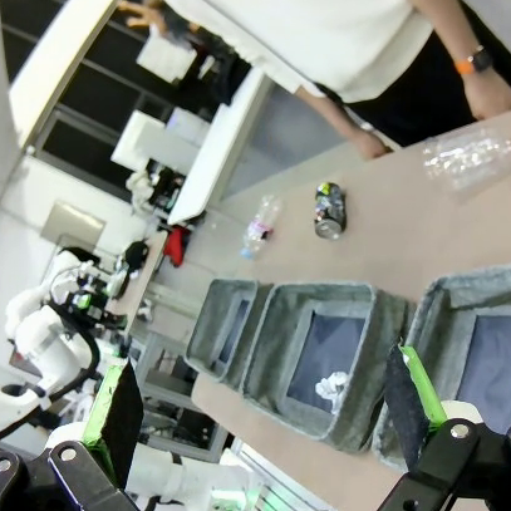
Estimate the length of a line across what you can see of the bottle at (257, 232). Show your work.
Actual size ≈ 17.1 cm
Opposite edges: (245, 256), (276, 197)
Apparent size = √((276 − 245)² + (256 − 197)²) = 67 px
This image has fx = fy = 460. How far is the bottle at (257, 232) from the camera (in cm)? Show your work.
Depth = focal length × actual size ÷ apparent size = 460 × 17.1 ÷ 67 = 117.4 cm
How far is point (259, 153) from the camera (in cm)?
441.4
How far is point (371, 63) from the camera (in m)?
0.72
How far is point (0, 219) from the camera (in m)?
5.64
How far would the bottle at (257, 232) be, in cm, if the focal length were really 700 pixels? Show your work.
Depth = focal length × actual size ÷ apparent size = 700 × 17.1 ÷ 67 = 178.7 cm
